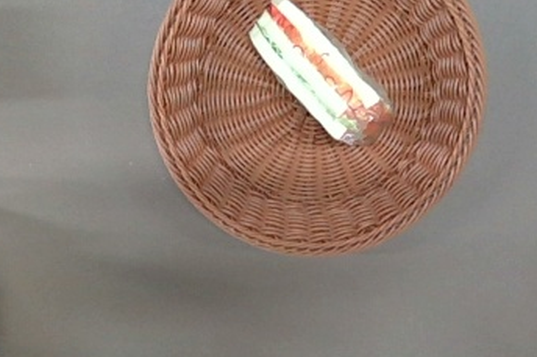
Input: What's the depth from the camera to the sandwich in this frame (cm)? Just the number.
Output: 47.9
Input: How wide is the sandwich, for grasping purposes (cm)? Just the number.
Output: 5.0
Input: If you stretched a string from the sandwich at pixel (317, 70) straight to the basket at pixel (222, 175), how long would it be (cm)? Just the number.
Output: 15.8
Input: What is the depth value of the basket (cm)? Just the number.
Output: 59.3
